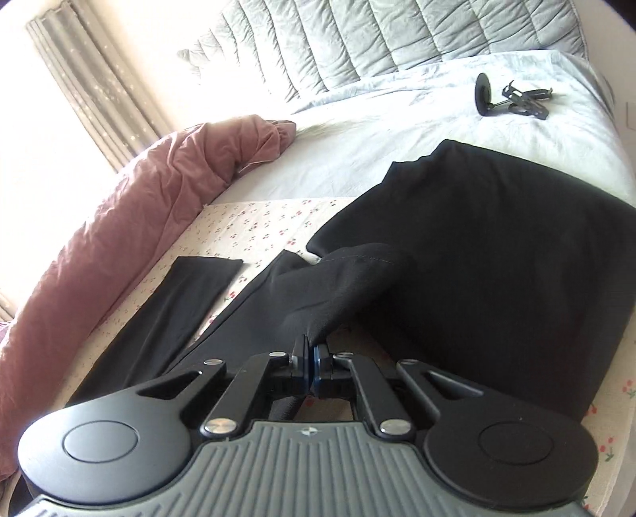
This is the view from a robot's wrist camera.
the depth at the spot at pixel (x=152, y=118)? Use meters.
about 1.848 meters

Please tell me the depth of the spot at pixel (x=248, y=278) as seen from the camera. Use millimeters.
about 367 millimeters

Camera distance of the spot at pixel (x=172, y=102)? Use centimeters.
about 172.9 centimeters

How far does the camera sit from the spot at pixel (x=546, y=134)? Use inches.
about 10.6 inches

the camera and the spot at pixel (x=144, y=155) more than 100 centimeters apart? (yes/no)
no

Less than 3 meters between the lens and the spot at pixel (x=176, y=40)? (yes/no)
yes

